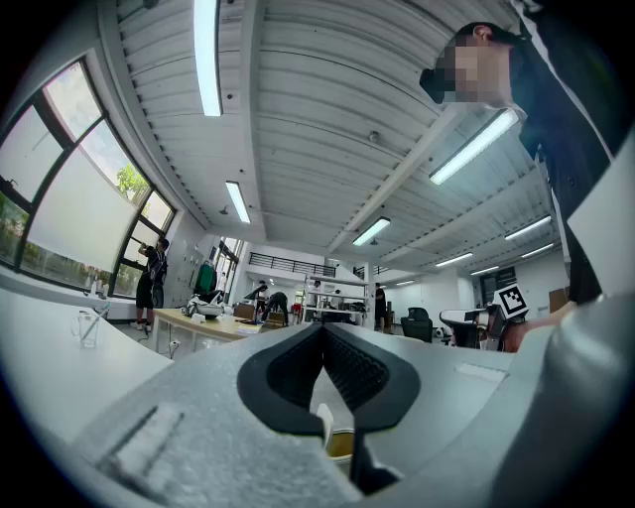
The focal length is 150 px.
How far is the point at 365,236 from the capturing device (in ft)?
9.782

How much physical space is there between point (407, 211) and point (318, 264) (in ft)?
13.830

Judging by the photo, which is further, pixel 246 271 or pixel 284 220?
pixel 246 271

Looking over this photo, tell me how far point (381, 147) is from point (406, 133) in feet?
1.107

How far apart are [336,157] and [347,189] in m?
0.621

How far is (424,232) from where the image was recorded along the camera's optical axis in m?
3.180

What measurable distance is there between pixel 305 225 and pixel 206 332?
9.702 feet

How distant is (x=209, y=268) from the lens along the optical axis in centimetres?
394.1

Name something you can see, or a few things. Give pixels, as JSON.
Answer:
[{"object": "bin", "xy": [340, 444]}]

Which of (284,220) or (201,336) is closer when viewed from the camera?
(201,336)

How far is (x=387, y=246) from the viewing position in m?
4.181

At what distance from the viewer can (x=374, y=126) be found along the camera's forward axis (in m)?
1.324

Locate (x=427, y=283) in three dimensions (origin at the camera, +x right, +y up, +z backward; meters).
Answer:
(4.062, -1.315, -4.954)

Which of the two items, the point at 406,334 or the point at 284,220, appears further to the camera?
the point at 284,220

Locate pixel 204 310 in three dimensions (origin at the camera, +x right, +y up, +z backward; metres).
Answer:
(-1.145, -0.607, -1.209)

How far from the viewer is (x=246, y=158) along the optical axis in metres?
1.639

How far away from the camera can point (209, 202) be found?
9.774 feet

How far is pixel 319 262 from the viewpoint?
622.1cm
